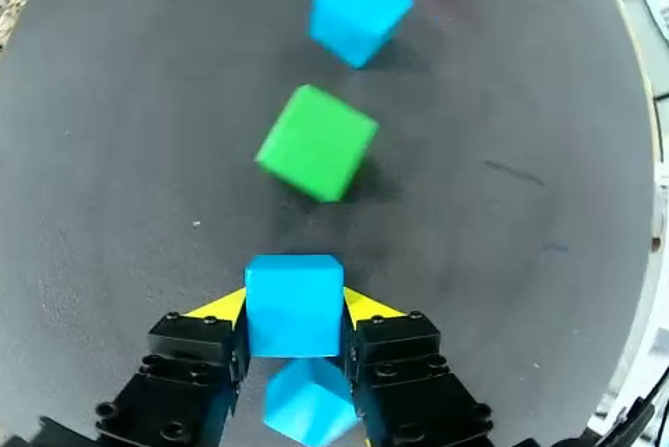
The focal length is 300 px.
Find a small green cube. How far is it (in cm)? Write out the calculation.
Pixel: (319, 138)
Edge pixels: (293, 185), (341, 102)
Apparent span = sqrt((341 - 293)^2 + (185 - 102)^2) = 96 px
True span: about 3.2 cm
Depth = focal length * true span / apparent span = 300 * 3.2 / 96 = 10.0 cm
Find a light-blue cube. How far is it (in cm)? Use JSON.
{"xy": [294, 291], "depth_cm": 8.2}
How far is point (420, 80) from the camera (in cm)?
13.0
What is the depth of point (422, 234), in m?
0.125
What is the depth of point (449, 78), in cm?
13.1
